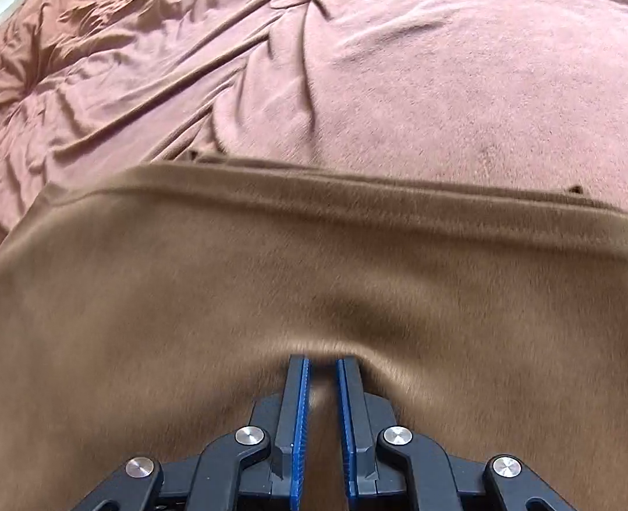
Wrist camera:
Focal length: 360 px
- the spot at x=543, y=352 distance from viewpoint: 10.7 cm
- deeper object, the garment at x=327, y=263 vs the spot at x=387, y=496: the garment at x=327, y=263
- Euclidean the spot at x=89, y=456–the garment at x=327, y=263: 13.1 cm
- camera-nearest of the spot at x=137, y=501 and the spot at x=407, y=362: the spot at x=137, y=501
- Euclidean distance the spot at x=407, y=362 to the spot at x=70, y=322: 14.3 cm
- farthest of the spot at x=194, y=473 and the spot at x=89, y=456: the spot at x=89, y=456
